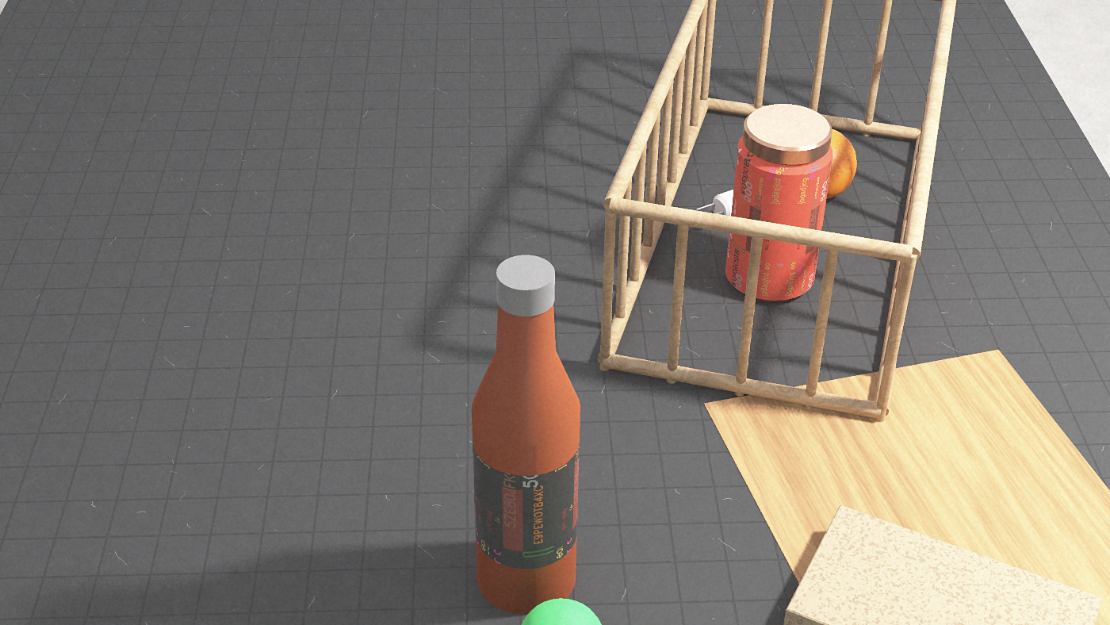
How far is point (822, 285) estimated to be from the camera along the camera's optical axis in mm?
972

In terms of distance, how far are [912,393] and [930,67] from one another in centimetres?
47.4

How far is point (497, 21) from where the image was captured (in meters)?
1.474

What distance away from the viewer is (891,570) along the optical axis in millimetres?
889

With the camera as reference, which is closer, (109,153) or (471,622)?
(471,622)

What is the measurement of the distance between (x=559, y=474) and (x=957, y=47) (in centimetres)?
79.9

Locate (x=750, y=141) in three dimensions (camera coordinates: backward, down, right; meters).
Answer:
(-1.057, -0.120, 0.137)

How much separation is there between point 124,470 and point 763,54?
64.2cm

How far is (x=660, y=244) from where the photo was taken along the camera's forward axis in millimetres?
1185

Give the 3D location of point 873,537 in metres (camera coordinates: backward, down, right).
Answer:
(-0.910, 0.136, 0.192)

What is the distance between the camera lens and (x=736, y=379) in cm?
103.8

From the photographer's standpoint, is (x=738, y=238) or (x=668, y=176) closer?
(x=738, y=238)

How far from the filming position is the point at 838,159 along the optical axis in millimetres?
1199

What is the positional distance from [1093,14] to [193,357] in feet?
7.829

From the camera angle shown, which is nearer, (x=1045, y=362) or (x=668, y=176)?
(x=1045, y=362)

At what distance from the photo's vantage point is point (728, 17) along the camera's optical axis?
1486 mm

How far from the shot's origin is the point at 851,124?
1.309 metres

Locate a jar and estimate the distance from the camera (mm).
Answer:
(780, 194), 1062 mm
